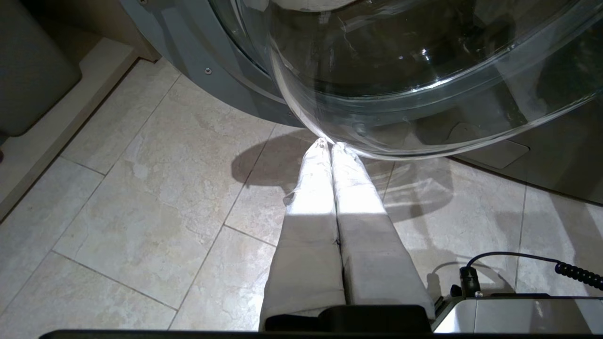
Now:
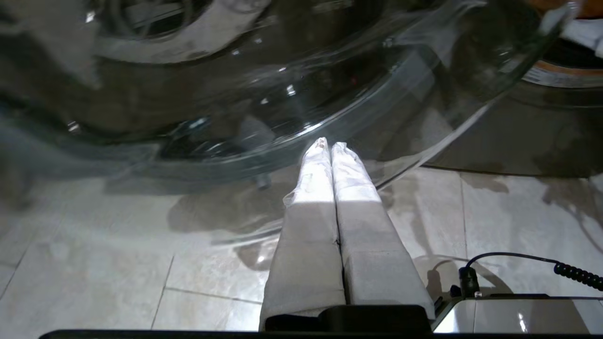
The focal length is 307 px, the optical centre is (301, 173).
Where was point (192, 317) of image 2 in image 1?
[243, 257]
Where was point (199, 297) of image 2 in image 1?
[252, 241]
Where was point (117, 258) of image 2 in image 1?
[187, 188]
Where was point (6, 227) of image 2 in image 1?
[103, 141]
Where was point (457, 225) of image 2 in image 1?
[526, 235]
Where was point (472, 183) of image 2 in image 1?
[553, 197]
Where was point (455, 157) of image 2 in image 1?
[542, 162]
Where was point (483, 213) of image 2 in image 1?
[559, 230]
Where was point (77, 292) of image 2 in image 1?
[149, 209]
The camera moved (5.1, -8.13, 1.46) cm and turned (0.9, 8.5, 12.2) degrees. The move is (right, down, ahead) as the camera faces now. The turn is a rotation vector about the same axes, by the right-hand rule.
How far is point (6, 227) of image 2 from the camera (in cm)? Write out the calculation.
Match in image 1: (103, 141)
Lens distortion: small
Corrected for the turn = (103, 141) rotated by (-0.9, -8.5, -12.2) degrees = (29, 195)
Disparity in y = 195 − 227 = -32 px
Pixels from centre = 195 − 173 = 22 px
Depth = (focal length × move down − pixels from centre × move ahead) ÷ disparity = (307 × (-8.13) − 22 × 1.46) ÷ (-32) = (-2495.91 − 32.12) ÷ (-32) = -2528.03 ÷ (-32) = 79.0 cm
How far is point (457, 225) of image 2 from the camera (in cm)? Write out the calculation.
Match in image 1: (526, 235)
Lens distortion: small
Corrected for the turn = (526, 235) rotated by (-0.9, -8.5, -12.2) degrees = (471, 194)
Disparity in y = 194 − 225 = -31 px
Pixels from centre = 194 − 173 = 21 px
Depth = (focal length × move down − pixels from centre × move ahead) ÷ disparity = (307 × (-8.13) − 21 × 1.46) ÷ (-31) = (-2495.91 − 30.66) ÷ (-31) = -2526.57 ÷ (-31) = 81.5 cm
